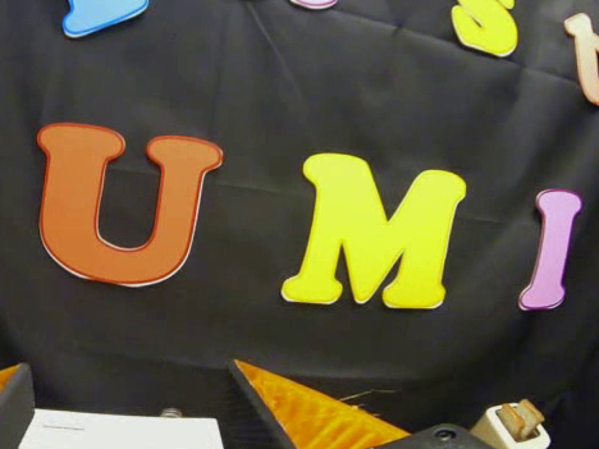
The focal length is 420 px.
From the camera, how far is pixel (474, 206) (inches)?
29.9 inches.

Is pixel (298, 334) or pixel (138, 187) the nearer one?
Pixel (138, 187).

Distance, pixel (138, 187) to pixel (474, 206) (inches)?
24.6 inches.

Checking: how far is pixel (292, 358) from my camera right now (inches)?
27.8 inches.

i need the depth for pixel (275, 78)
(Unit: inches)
25.6 inches.

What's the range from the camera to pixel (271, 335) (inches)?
27.3 inches.

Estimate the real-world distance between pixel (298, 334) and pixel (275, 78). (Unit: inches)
19.5 inches.

